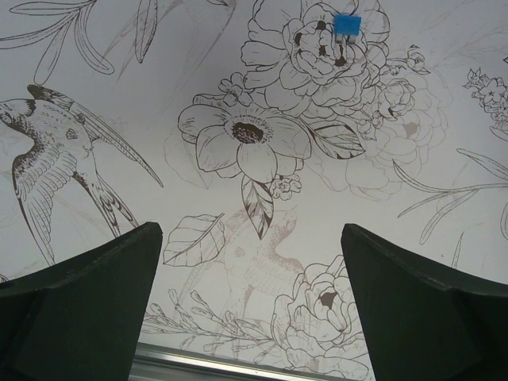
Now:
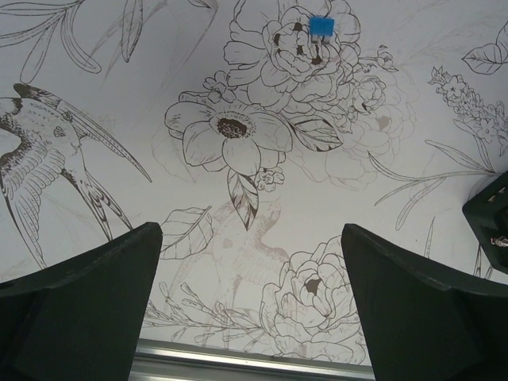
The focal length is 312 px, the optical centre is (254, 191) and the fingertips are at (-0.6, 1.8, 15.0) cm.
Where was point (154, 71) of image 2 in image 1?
[168, 72]
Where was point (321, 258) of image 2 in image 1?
[338, 271]
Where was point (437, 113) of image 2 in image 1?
[472, 119]
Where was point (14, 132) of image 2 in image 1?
[28, 133]
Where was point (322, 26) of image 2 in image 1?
[347, 25]
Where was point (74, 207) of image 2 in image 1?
[85, 211]
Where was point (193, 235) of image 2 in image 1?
[204, 242]
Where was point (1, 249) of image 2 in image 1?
[14, 250]
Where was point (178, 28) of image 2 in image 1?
[194, 28]
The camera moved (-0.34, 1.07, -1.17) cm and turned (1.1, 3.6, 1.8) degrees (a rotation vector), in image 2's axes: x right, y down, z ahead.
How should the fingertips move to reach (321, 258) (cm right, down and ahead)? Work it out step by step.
Match in image 1: (338, 271)
Lens distortion: small
With the camera's turn undone = (338, 271) rotated by (-1.1, -3.6, -1.8) degrees = (320, 274)
Disparity in y = 274 − 258 = 16 px
Pixels from centre = 274 − 191 = 83 px
Depth = (focal length × move down − pixels from centre × move ahead) / disparity = (312 × 1.07 − 83 × (-1.17)) / 16 = (333.84 − (-97.11)) / 16 = 430.95 / 16 = 26.9 cm
Right of the camera = (x − centre x) × depth / focal length = (321 − 254) × 26.9 / 312 = 5.8 cm
Down from the camera = (y − centre y) × depth / focal length = (258 − 191) × 26.9 / 312 = 5.8 cm
Offset = (right, down, depth) − fingertips = (5.8, 5.8, 26.9) − (-0.6, 1.8, 15.0) = (6.4, 4.0, 11.9) cm
If I closed now, would that point be between the fingertips? no
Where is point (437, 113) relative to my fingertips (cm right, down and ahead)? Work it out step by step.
Match in image 1: (472, 119)
Lens distortion: small
With the camera's turn undone = (472, 119) rotated by (-1.1, -3.6, -1.8) degrees = (441, 122)
Disparity in y = 122 − 113 = 9 px, too small to triangulate
Depth by eye ≈ 27.1 cm
Right of the camera ≈ 16.1 cm
Down from the camera ≈ -6.9 cm
Offset = (right, down, depth) − fingertips = (16.1, -6.9, 27.1) − (-0.6, 1.8, 15.0) = (16.7, -8.7, 12.1) cm
If I closed now, would that point be between the fingertips? no
